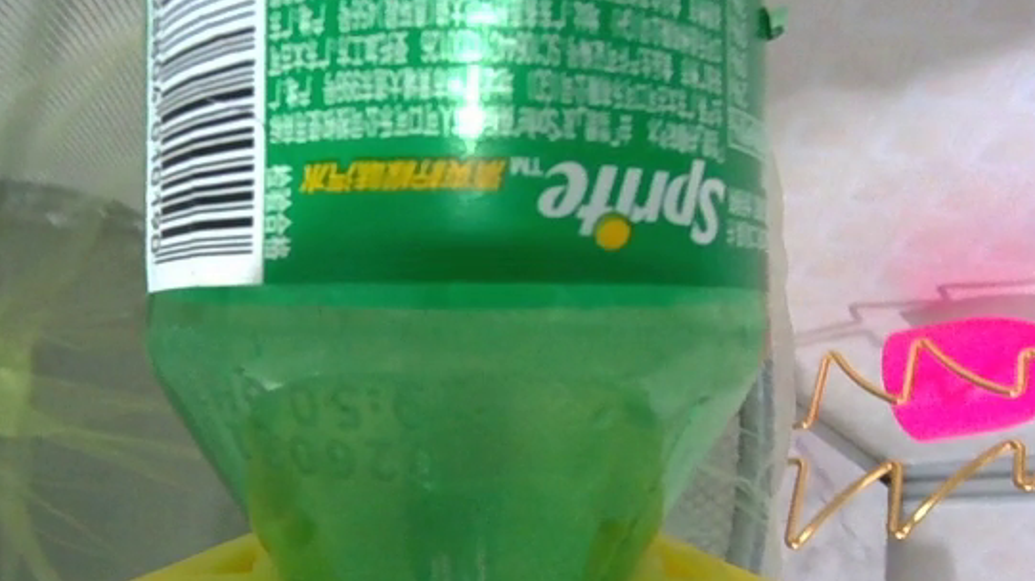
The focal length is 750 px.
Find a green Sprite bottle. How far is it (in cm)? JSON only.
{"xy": [452, 264], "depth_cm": 6.1}
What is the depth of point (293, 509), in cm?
6.5
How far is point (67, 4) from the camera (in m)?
0.212
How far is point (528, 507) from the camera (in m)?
0.062
